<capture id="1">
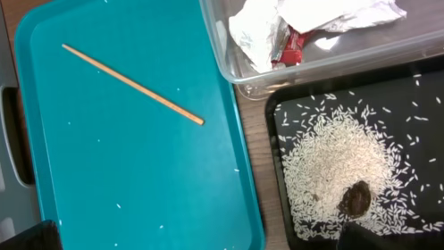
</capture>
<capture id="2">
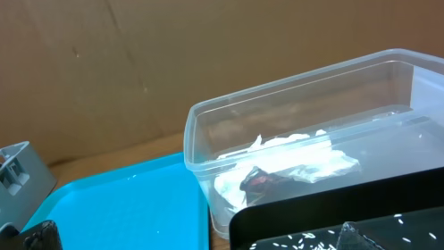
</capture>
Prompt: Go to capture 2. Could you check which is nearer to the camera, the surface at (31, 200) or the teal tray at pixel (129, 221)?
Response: That would be the teal tray at pixel (129, 221).

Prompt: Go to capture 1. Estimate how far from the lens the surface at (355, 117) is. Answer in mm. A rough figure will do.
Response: I'd estimate 337 mm.

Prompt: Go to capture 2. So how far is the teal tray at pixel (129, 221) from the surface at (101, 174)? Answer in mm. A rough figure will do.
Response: Around 159 mm.

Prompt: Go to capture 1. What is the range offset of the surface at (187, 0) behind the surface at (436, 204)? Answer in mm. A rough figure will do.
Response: About 61 mm further away.

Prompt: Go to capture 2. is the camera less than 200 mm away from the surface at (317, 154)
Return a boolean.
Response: false

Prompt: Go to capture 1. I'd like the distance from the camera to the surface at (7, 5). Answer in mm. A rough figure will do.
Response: Maybe 437 mm.

